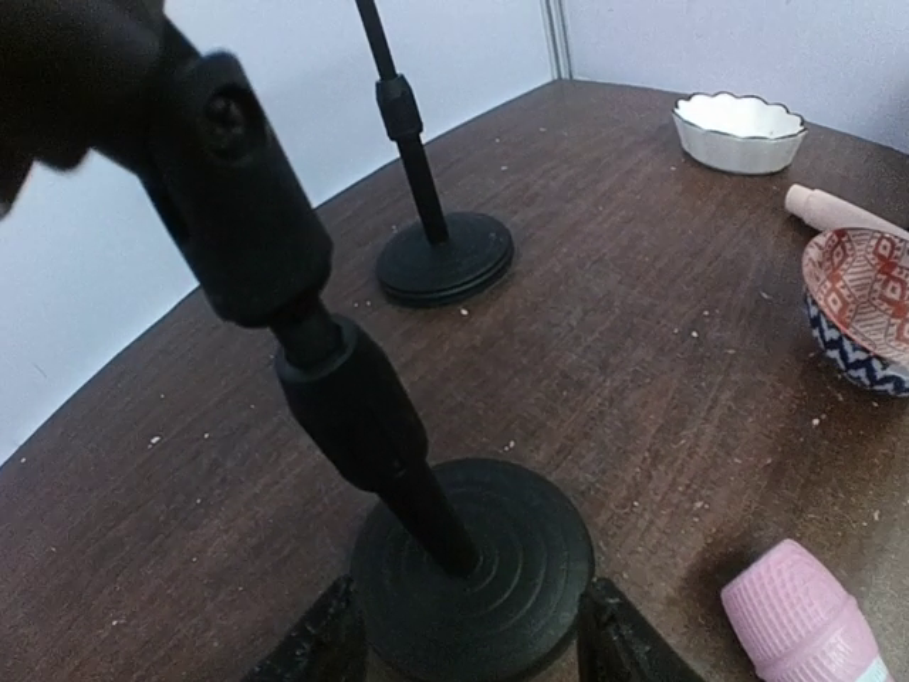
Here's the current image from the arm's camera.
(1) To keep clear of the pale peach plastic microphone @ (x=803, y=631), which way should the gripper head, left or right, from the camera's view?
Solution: left
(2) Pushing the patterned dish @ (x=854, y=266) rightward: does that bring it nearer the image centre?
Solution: no
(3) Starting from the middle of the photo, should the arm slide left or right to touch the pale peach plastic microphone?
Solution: right
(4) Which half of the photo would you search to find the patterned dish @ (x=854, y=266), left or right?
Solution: right
